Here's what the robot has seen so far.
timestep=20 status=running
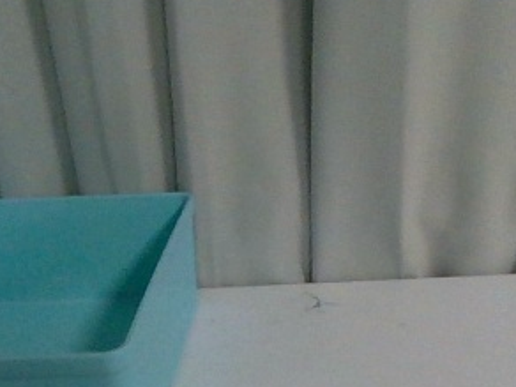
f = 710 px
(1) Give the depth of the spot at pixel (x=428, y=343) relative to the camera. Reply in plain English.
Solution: Measured from the camera, the spot at pixel (x=428, y=343) is 55.8 cm away.
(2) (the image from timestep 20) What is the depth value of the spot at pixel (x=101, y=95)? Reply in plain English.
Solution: The range from the camera to the spot at pixel (x=101, y=95) is 58.5 cm.
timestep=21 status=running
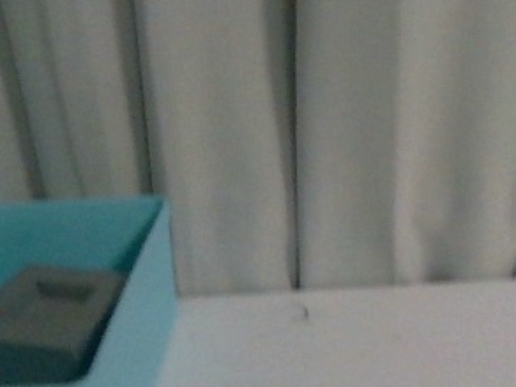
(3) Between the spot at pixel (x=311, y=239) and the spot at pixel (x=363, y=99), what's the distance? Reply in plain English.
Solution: The distance separating the spot at pixel (x=311, y=239) and the spot at pixel (x=363, y=99) is roughly 13.0 cm.
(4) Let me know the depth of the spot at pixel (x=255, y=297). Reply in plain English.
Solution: Relative to the camera, the spot at pixel (x=255, y=297) sits at a depth of 61.2 cm.
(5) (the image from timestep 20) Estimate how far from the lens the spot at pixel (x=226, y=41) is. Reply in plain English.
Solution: The estimated depth of the spot at pixel (x=226, y=41) from the camera is 56.1 cm.
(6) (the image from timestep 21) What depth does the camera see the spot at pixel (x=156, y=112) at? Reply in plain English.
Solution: The range from the camera to the spot at pixel (x=156, y=112) is 53.6 cm.
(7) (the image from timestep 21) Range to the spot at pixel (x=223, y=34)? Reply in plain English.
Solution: The distance between the lens and the spot at pixel (x=223, y=34) is 51.6 cm.
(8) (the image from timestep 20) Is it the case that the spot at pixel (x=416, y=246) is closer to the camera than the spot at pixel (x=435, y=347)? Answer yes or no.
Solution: no
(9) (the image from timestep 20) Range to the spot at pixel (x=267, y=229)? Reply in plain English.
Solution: From where the picture was taken, the spot at pixel (x=267, y=229) is about 63.8 cm away.
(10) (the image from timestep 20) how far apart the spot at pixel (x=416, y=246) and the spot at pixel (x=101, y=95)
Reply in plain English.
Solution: As the crow flies, the spot at pixel (x=416, y=246) to the spot at pixel (x=101, y=95) is 30.2 cm.
